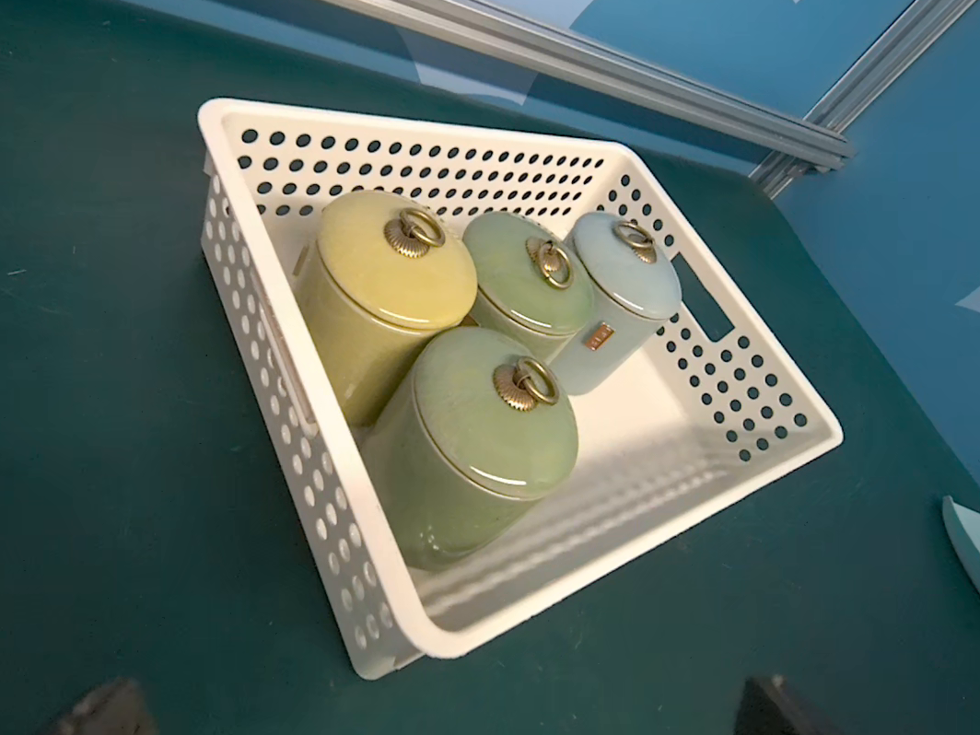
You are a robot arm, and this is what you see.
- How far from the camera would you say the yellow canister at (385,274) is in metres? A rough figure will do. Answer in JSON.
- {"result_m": 0.26}
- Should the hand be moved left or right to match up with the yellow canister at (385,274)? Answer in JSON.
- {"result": "left"}
